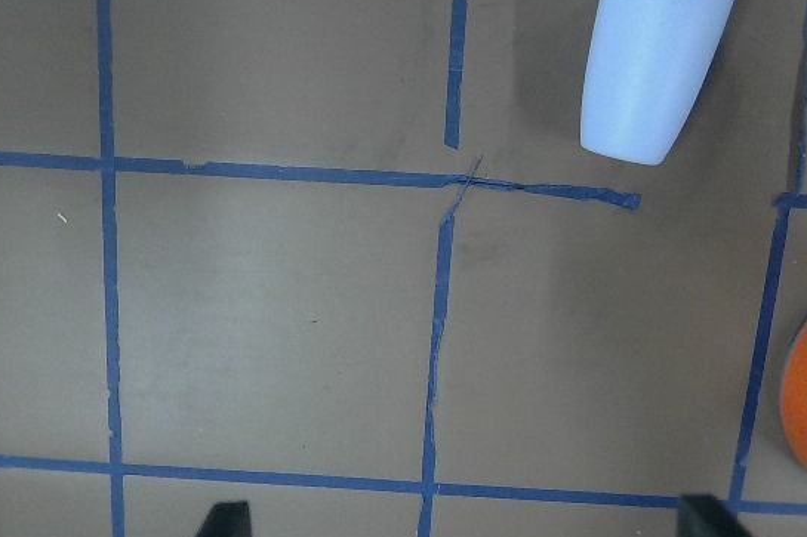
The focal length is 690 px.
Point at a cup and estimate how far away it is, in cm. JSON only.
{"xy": [661, 22], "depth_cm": 39.8}
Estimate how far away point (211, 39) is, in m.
0.472
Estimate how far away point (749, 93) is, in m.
0.472
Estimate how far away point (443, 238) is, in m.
0.495
